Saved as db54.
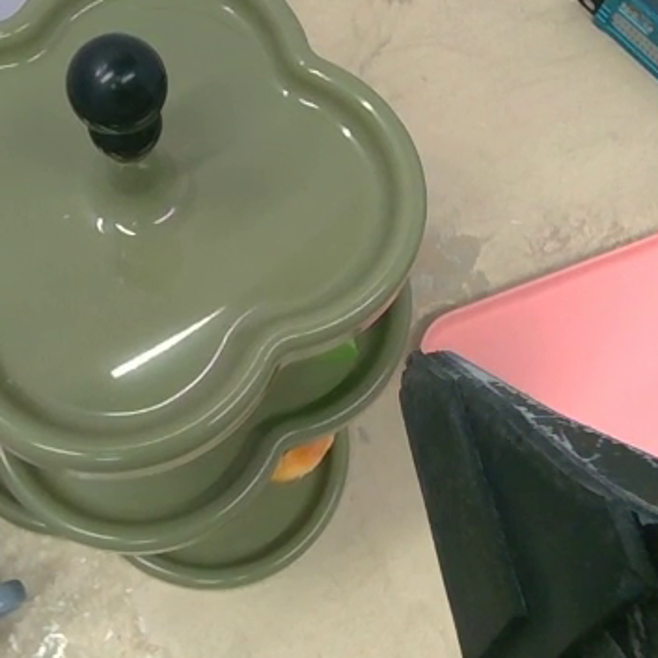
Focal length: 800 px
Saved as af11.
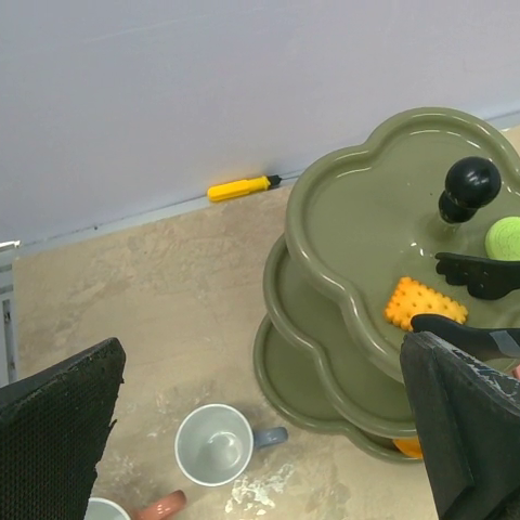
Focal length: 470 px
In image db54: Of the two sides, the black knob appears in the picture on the left.
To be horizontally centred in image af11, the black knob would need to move left.
